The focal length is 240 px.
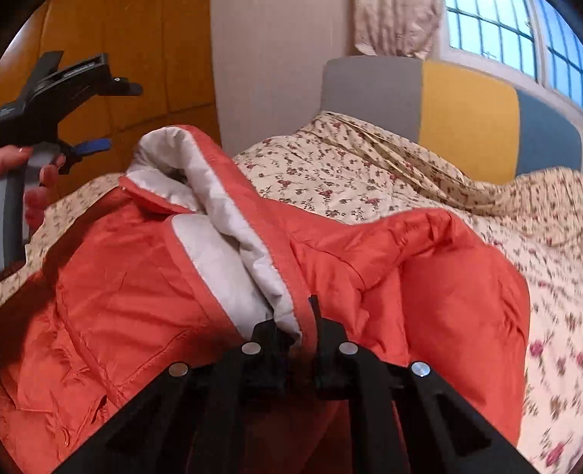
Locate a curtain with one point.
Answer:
(398, 21)

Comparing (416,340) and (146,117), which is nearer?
(416,340)

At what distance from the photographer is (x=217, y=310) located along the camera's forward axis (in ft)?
0.382

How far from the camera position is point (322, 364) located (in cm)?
7.2

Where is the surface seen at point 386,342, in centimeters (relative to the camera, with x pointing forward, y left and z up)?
(11.4, -5.3, -5.9)

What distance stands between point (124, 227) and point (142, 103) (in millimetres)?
1301

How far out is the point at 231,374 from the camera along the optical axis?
63mm

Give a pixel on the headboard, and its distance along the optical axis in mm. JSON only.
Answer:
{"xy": [467, 105], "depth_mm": 521}

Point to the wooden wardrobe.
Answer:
(142, 49)

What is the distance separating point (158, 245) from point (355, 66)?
2.973ft

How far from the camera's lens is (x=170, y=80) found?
1061 millimetres

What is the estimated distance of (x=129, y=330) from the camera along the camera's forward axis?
0.341 ft

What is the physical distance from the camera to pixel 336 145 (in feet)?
2.560

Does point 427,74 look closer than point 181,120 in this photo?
Yes

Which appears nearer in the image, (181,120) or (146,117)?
(146,117)

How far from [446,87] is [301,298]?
2.833 feet

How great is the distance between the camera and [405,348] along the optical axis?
0.365 ft

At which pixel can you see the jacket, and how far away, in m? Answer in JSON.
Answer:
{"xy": [124, 297], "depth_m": 0.119}

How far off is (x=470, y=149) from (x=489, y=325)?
0.745 metres

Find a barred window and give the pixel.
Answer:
[505, 26]

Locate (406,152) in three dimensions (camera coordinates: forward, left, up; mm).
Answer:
(648, -361, 270)

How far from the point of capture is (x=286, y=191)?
49.1cm
